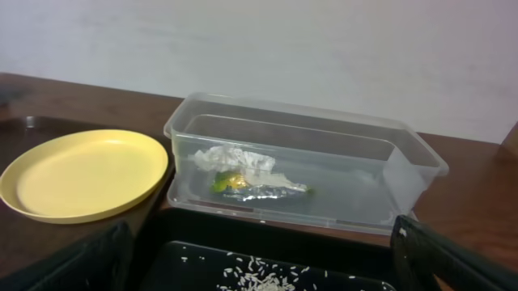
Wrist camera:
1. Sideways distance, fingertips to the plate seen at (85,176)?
left 22.7 centimeters
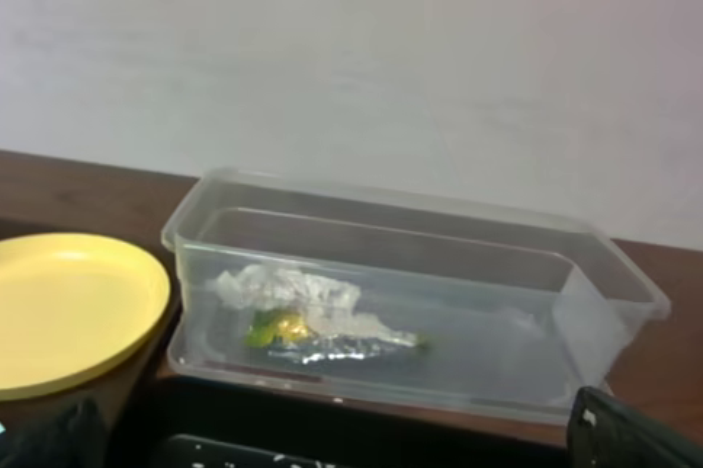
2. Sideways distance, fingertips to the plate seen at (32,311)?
left 22.3 centimeters
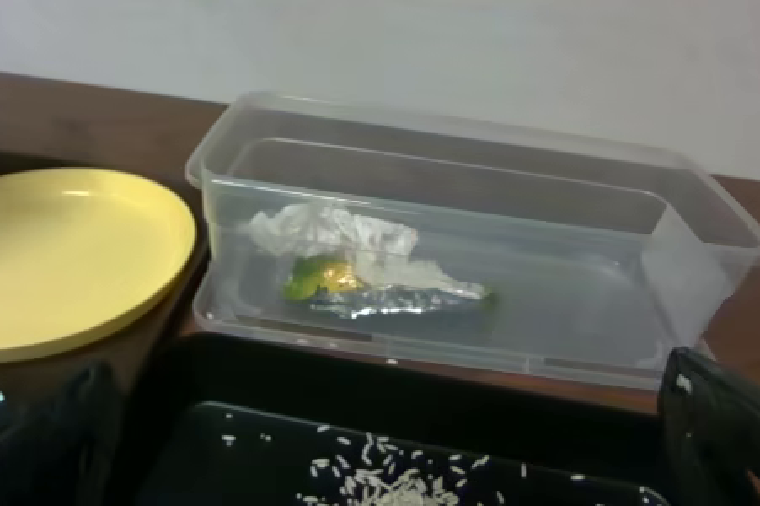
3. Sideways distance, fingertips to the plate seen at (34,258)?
left 22.5 centimeters
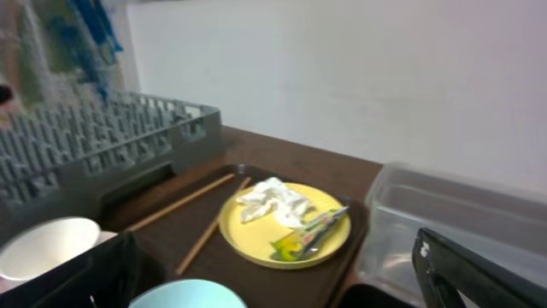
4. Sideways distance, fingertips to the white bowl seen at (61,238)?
left 20.4 centimeters
